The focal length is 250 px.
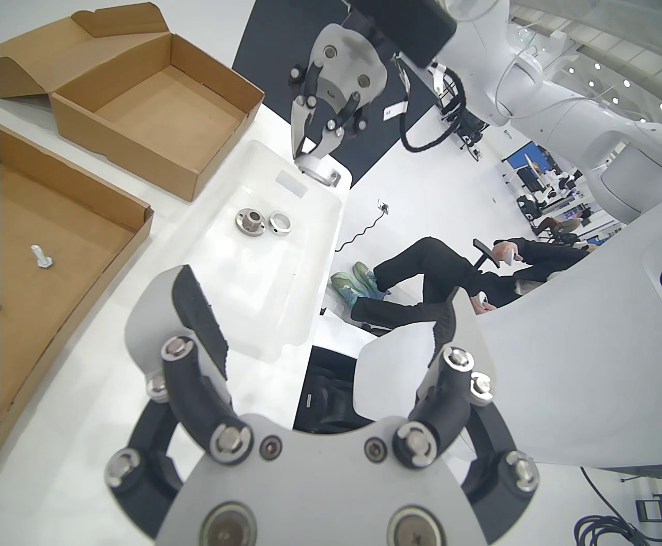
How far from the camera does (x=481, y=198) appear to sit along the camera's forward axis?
4.17 m

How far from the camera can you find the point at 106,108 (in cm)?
38.5

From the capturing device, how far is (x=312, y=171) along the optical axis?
0.25m

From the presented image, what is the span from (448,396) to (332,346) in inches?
32.38

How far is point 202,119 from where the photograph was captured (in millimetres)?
492

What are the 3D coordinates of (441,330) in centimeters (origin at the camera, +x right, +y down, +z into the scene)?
(5.0, 2.3, 10.2)

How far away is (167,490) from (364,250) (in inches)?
70.05

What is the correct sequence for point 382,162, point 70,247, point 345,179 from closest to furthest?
point 70,247 < point 345,179 < point 382,162

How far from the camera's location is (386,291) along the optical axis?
1.56 m

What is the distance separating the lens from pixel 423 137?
3753mm

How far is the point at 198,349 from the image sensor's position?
77mm

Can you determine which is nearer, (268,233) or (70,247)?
(70,247)

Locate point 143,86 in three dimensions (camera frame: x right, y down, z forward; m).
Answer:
(-0.345, -0.364, 0.443)

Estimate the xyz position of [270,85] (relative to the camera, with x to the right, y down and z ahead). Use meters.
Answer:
(-0.221, -0.816, 1.022)

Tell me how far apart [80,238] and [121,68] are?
31.6 cm

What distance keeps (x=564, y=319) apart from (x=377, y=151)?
108.5cm

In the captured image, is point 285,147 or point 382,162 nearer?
point 285,147

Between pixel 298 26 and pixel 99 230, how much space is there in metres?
1.02

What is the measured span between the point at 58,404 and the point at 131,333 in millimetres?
284

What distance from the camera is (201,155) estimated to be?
45.2 centimetres

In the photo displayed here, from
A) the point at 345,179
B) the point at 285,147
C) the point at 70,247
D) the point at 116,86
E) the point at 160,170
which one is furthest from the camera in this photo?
the point at 345,179

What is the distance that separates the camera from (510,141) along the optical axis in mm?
5812
